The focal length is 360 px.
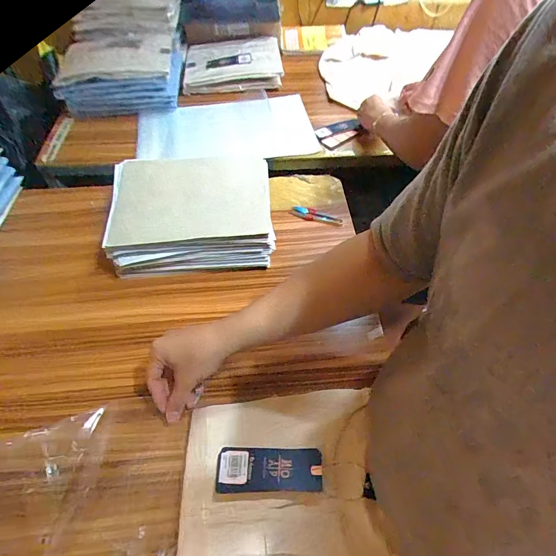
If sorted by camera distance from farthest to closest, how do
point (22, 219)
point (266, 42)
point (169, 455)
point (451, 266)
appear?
point (266, 42)
point (22, 219)
point (169, 455)
point (451, 266)

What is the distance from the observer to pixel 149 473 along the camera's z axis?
446 mm

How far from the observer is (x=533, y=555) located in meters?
0.191

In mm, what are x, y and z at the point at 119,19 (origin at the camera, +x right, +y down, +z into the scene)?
(-362, -591, 828)

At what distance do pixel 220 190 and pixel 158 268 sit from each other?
0.542ft

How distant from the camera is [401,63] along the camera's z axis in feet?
3.638

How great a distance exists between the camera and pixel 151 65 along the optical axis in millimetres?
796

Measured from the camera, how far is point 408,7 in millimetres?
1175

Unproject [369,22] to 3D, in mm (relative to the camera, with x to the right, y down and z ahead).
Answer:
(303, -842, 1192)

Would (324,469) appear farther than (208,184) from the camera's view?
No

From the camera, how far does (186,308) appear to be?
0.577 meters

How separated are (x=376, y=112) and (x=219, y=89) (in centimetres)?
40.1

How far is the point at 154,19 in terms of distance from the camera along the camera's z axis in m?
0.845

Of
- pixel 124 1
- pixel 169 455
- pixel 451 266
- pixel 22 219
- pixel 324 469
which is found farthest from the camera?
pixel 124 1

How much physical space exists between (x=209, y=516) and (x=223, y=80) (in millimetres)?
914

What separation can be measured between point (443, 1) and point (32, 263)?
4.505ft

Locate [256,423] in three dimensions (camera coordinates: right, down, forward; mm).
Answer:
(-27, 182, 452)

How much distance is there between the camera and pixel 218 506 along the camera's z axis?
1.315ft

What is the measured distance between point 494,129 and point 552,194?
0.208 ft

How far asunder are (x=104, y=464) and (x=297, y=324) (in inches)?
11.60

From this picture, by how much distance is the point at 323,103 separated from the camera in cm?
94.5

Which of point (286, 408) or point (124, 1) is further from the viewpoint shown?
point (124, 1)

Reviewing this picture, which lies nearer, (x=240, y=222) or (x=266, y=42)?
(x=240, y=222)
